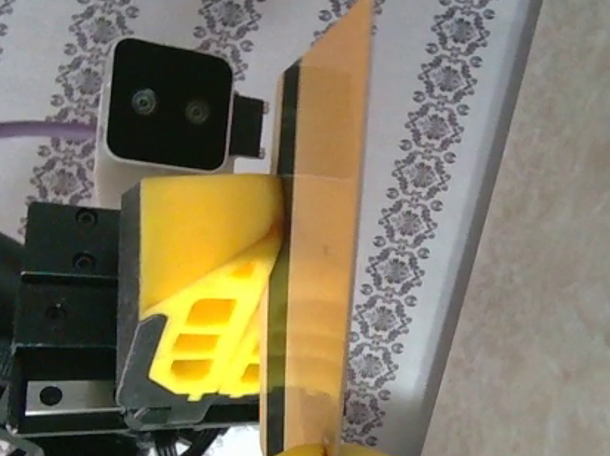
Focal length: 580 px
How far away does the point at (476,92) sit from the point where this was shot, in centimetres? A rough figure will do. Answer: ~70 centimetres
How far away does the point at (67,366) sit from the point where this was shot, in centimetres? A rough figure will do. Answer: ~18 centimetres
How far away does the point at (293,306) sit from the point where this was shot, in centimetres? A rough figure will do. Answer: ~11 centimetres
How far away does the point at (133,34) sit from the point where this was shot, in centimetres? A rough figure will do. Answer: ~68 centimetres
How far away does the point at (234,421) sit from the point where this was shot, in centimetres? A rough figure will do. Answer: ~17 centimetres
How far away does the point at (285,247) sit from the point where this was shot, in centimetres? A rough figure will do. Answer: ~11 centimetres
